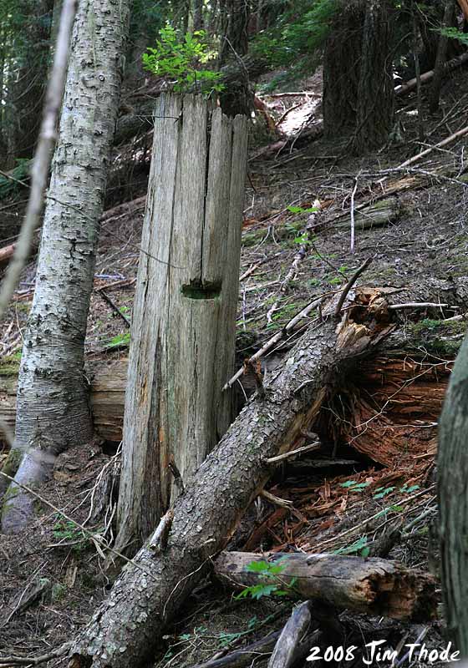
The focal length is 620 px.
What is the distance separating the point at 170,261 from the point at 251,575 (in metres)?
1.78

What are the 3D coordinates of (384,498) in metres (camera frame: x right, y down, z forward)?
(0.79, 0.87, 3.25)

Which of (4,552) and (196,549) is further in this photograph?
(4,552)

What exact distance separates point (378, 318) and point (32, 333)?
2429mm

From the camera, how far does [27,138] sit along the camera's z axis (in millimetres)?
11094

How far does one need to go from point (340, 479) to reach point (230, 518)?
0.94 m

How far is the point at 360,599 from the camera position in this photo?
216 cm

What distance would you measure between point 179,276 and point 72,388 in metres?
1.39

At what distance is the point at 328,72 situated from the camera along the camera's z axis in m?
8.36

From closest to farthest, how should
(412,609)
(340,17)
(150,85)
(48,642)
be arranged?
(412,609) → (48,642) → (340,17) → (150,85)

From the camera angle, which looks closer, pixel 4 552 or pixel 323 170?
pixel 4 552

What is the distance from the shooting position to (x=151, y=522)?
345 cm

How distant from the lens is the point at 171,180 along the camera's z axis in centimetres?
361

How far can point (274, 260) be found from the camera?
6.05 meters

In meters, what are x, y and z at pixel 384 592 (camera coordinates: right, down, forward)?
(0.53, 0.91, 2.16)

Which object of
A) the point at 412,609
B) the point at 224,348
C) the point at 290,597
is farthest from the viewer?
the point at 224,348

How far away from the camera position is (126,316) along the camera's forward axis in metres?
5.74

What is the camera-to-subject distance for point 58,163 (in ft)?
14.8

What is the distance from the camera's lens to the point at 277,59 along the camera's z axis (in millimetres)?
7805

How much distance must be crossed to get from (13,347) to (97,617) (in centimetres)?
379

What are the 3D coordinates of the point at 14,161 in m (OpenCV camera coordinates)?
(-4.00, -3.15, 11.24)

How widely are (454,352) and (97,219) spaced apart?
265cm

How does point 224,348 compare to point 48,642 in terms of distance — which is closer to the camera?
point 48,642
